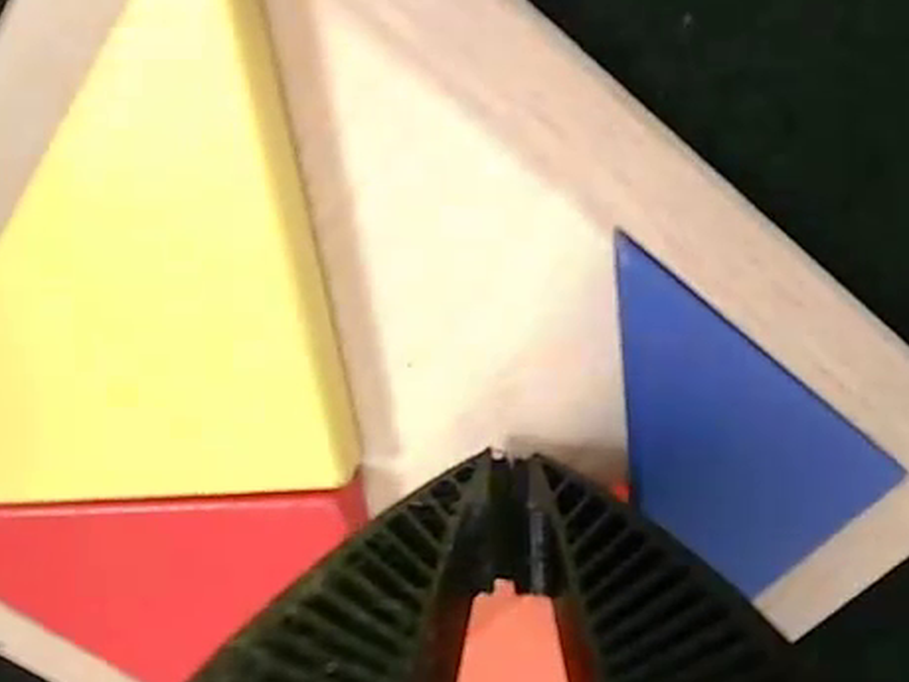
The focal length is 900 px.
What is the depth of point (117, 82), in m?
0.104
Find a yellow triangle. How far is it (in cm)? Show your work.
Location: (143, 350)
Edges: (131, 1), (154, 495)
Size in the image = √((154 − 131)² + (495 − 1)²) = 495 px
Real size ≈ 6.7 cm
Distance = focal length × real size / size in the image = 900 × 6.7 / 495 = 12.2 cm
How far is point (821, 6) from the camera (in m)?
0.101
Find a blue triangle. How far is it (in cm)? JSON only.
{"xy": [745, 463], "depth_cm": 12.7}
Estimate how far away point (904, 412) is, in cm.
12.1
